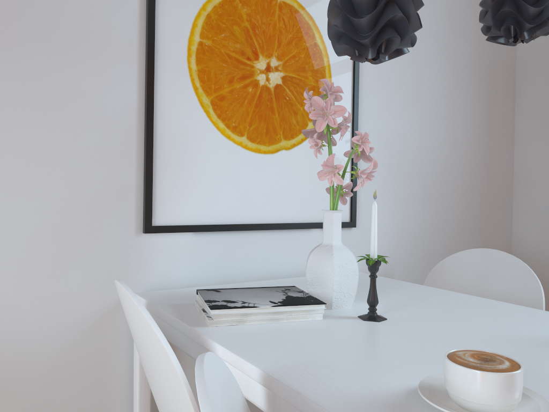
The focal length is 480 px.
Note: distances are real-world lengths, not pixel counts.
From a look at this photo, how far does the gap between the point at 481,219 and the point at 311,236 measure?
99cm

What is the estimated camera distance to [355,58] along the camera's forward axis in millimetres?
887

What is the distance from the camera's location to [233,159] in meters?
1.48

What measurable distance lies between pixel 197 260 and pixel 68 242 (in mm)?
373

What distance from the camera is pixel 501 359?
621mm

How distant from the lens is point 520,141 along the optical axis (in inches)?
90.3

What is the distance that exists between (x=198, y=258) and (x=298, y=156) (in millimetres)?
489

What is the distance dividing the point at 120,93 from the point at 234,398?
94cm

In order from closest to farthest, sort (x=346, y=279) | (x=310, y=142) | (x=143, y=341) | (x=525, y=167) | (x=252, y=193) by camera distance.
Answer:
(x=143, y=341) < (x=346, y=279) < (x=310, y=142) < (x=252, y=193) < (x=525, y=167)

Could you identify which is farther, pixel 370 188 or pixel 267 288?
pixel 370 188

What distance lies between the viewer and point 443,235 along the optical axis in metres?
2.05

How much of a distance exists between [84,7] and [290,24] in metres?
0.66

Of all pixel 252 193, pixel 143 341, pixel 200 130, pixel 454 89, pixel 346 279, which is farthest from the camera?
pixel 454 89

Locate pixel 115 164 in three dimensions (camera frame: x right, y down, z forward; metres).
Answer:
(-0.40, -0.10, 1.30)

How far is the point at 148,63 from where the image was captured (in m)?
1.33

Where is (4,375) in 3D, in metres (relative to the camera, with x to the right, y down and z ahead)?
(-0.63, 0.43, 1.17)

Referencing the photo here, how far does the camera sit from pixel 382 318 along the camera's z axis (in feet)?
3.50

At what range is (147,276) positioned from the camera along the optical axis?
4.45 feet

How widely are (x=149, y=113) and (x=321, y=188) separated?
66cm

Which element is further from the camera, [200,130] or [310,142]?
[200,130]

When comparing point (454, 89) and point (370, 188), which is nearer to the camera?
point (370, 188)

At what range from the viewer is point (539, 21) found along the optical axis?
107cm

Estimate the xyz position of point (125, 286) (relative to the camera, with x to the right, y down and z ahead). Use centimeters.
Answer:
(-26, 17, 92)
